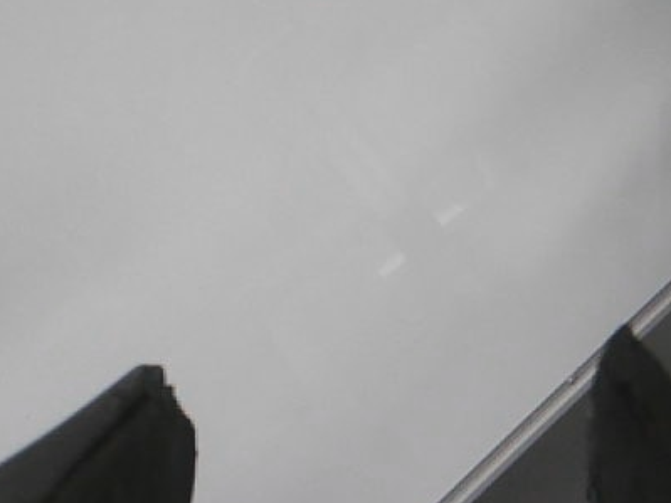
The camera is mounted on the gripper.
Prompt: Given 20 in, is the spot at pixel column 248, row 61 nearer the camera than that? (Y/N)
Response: Y

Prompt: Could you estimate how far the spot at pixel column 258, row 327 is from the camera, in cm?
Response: 36.9

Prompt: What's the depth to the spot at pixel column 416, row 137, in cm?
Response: 37.1

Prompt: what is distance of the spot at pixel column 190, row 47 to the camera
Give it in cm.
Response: 31.5

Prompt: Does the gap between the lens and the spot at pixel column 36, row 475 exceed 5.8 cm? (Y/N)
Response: Y

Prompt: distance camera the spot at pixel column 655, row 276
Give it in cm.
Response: 47.0

